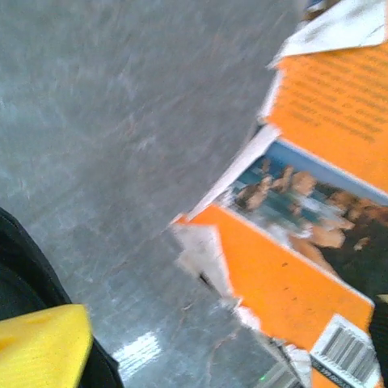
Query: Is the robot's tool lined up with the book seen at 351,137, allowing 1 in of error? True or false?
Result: False
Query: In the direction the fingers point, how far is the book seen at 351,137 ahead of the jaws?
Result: The book seen at 351,137 is 0.100 m ahead.
